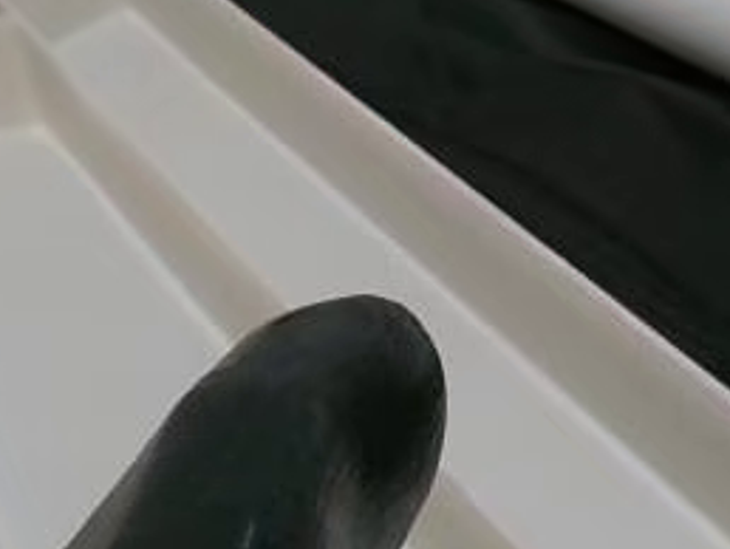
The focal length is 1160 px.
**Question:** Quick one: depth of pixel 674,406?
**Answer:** Roughly 21.8 centimeters

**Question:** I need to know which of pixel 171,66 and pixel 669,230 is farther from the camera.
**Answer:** Pixel 171,66

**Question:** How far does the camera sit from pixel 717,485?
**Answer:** Roughly 20.5 centimeters

